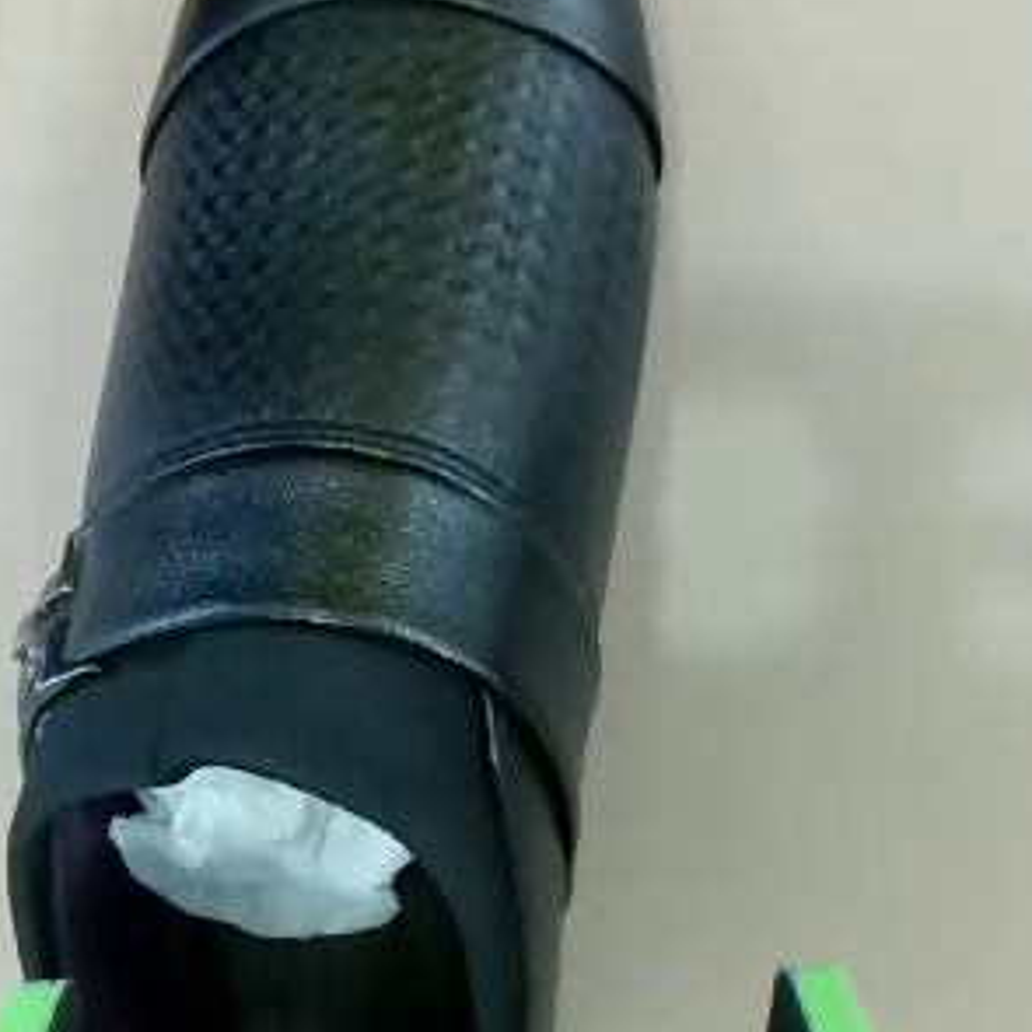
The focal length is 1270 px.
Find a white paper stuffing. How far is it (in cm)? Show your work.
Pixel: (274, 844)
Opposite edges: (136, 814), (398, 901)
Span in the image = √((398 - 136)² + (901 - 814)²) = 276 px
Real span ≈ 3.3 cm
Distance from the camera = focal length × real span / span in the image = 1270 × 3.3 / 276 = 15.2 cm
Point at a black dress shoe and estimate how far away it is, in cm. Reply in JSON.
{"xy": [393, 372], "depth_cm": 14.8}
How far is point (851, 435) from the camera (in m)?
0.20
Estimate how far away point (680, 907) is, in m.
0.22
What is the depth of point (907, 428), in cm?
19.9
